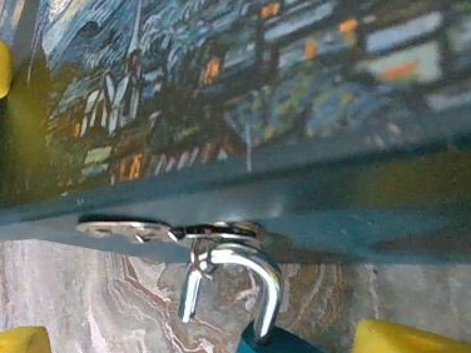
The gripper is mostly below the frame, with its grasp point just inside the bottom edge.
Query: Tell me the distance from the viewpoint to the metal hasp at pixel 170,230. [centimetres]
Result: Around 8.7 cm
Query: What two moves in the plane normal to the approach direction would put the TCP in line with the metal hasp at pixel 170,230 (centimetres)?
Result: 0.6 cm left, 2.3 cm up
